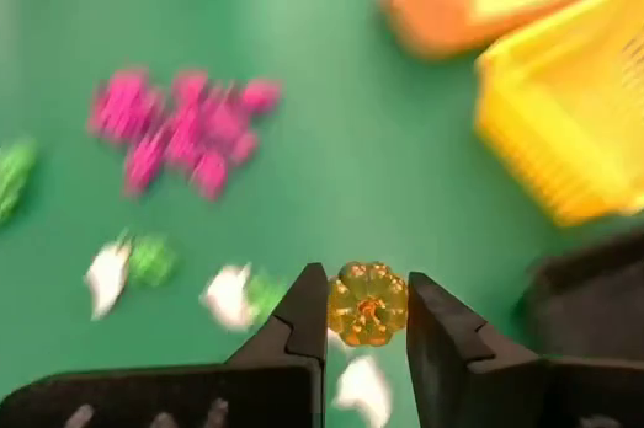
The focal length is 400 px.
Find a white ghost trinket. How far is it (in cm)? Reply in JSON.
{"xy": [106, 276], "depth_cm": 21.7}
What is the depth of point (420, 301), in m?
0.084
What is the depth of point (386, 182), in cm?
25.0
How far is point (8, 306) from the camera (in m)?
0.216
